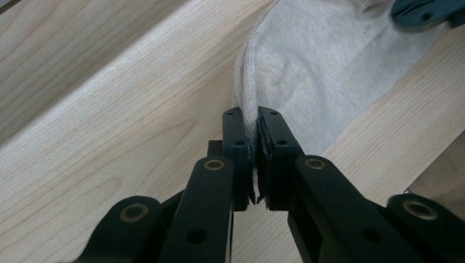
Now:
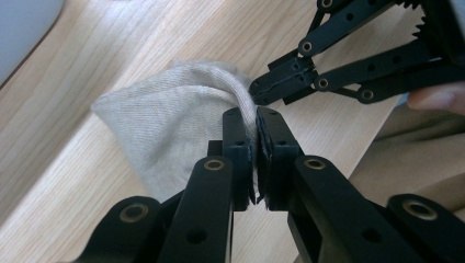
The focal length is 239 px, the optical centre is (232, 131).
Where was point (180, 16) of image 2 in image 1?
out of view
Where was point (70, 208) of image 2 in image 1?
[198, 54]
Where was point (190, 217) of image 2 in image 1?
on the gripper
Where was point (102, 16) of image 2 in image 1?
out of view
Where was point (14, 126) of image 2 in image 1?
out of view
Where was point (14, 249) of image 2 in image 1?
[134, 79]
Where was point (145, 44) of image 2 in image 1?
out of view
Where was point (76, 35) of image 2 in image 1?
out of view
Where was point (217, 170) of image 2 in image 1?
on the gripper
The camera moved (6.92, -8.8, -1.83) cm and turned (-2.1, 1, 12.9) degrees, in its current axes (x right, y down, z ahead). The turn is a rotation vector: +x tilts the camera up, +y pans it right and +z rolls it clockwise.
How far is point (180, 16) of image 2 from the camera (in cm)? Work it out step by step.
Match in image 1: out of view, so can't triangulate
Estimated depth ≈ 15.7 cm
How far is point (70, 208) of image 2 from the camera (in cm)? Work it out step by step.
Match in image 1: (198, 54)
Lens distortion: small
Without the rotation = (198, 54) rotated by (2.1, -1, -12.9) degrees = (176, 54)
Shift in y = 54 − 208 = -154 px
Pixels from centre = 54 − 131 = -77 px
Depth = (focal length × move down − pixels from centre × move ahead) / shift = (239 × (-8.8) − (-77) × (-1.83)) / (-154) = (-2103.2 − 140.91) / (-154) = -2244.11 / (-154) = 14.6 cm
